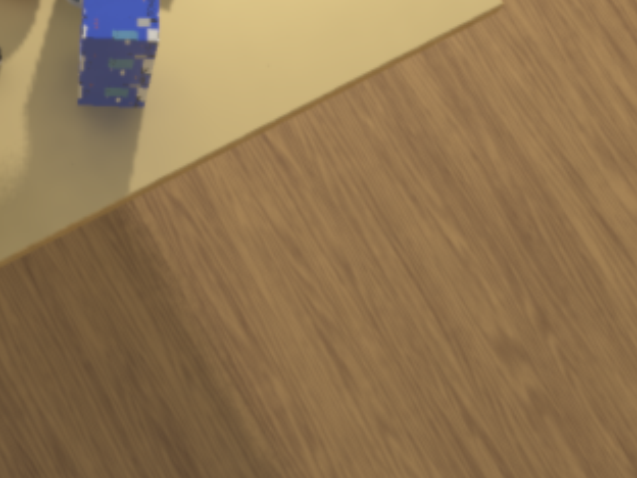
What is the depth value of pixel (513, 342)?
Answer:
The depth at pixel (513, 342) is 2.16 m.
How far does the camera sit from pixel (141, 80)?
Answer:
From the viewpoint of this photo, pixel (141, 80) is 1.37 m away.
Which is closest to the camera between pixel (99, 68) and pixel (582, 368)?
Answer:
Of pixel (99, 68) and pixel (582, 368), the lower depth value goes to pixel (99, 68).
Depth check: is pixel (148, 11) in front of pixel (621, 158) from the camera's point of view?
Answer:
Yes.
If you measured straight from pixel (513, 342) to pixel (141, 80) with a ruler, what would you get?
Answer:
The distance separating pixel (513, 342) and pixel (141, 80) is roughly 0.99 m.
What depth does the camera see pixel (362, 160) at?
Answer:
As far as I can tell, pixel (362, 160) is 2.18 m from the camera.
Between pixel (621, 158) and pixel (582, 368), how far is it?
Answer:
The distance separating pixel (582, 368) and pixel (621, 158) is roughly 0.37 m.
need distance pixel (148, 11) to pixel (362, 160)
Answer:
The estimated distance from pixel (362, 160) to pixel (148, 11) is 0.94 m.
